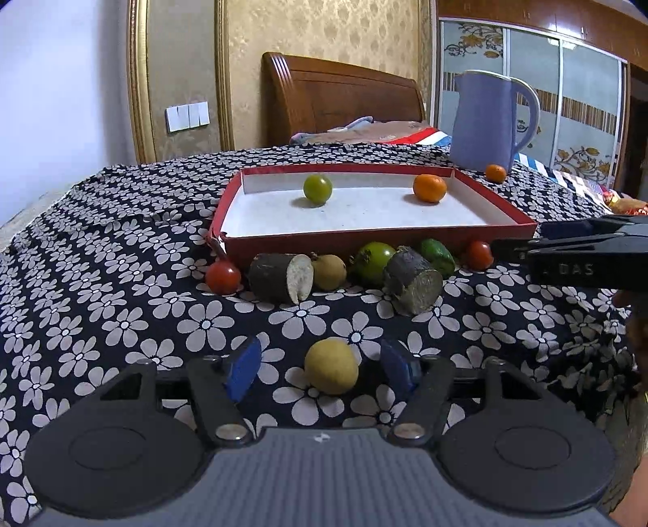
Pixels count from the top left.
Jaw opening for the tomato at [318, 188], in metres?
0.036 metres
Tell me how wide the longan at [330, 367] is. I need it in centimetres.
2.7 centimetres
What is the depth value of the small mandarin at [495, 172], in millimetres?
494 millimetres
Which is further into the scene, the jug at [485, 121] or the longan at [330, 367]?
the jug
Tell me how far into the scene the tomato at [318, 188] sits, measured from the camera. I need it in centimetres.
34.5 centimetres
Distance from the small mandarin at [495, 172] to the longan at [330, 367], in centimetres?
53.9 centimetres
